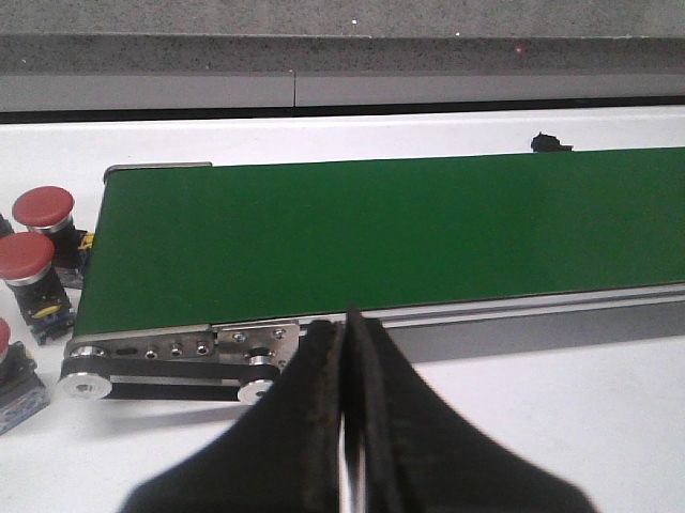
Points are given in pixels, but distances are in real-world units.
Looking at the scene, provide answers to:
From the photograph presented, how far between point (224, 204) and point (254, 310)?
9.9cm

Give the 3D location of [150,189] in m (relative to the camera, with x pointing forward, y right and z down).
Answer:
(0.389, -0.142, -0.032)

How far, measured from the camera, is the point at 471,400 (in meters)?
0.365

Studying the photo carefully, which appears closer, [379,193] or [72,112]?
[379,193]

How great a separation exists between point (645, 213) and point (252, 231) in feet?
0.999

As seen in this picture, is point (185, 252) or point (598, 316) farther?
point (598, 316)

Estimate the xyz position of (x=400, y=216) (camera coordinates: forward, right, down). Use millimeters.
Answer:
(390, 43, -12)

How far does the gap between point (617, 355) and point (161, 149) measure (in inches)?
17.63

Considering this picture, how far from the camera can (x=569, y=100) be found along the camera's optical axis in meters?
0.650

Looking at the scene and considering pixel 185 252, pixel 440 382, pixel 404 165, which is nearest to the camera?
pixel 185 252

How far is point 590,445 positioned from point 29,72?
1.874ft

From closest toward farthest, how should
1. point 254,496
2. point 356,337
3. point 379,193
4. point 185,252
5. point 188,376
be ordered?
1. point 254,496
2. point 356,337
3. point 188,376
4. point 185,252
5. point 379,193

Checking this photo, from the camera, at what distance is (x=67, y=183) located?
1.587ft

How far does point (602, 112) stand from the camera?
0.648 metres

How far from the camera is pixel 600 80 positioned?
0.634m

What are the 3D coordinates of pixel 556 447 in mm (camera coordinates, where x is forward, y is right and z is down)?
(346, 139, 140)

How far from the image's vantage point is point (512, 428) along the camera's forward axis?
35.4 centimetres

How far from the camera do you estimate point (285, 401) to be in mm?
81

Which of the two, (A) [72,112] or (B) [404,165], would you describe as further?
(A) [72,112]

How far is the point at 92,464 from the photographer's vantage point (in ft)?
1.041

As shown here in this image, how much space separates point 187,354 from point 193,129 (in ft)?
1.026

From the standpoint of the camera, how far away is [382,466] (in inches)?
2.69

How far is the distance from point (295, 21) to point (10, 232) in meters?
0.330
